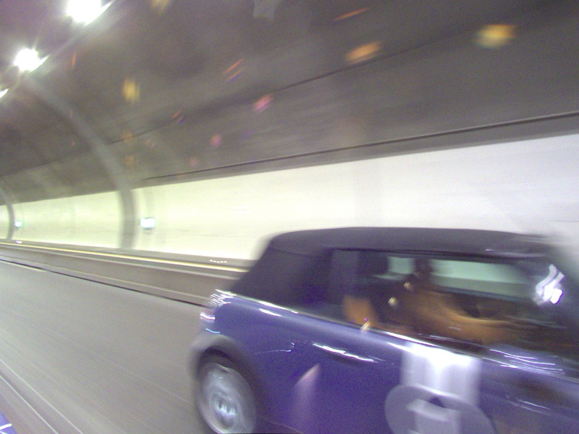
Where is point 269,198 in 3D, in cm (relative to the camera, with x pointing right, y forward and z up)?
(-69, 1227, 63)

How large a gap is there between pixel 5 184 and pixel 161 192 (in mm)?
20338

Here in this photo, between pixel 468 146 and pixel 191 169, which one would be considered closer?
pixel 468 146

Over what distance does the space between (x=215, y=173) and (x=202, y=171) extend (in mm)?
727

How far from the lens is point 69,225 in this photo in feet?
73.7

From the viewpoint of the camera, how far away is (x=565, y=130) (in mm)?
7488

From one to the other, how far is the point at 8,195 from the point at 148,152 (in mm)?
22131

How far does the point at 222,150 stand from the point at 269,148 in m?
2.11

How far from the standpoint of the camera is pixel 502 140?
26.7ft

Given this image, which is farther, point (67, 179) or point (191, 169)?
point (67, 179)

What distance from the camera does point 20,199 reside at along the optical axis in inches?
1066

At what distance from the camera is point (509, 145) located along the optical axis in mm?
8069

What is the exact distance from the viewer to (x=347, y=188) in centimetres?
1052

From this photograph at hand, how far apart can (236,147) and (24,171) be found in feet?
65.8

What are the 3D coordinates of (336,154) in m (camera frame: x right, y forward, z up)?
(1.33, 10.40, 1.73)

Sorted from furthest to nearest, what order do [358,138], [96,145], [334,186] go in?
[96,145] → [334,186] → [358,138]

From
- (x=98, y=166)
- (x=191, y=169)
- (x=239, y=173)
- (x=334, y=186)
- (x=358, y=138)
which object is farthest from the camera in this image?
(x=98, y=166)

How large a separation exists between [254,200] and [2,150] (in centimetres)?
2052

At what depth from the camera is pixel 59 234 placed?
917 inches

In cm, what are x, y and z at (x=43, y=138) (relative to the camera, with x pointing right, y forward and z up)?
(-1322, 1848, 412)

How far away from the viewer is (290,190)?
11.7m

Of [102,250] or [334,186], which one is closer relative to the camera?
[334,186]

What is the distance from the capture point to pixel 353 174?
1033cm
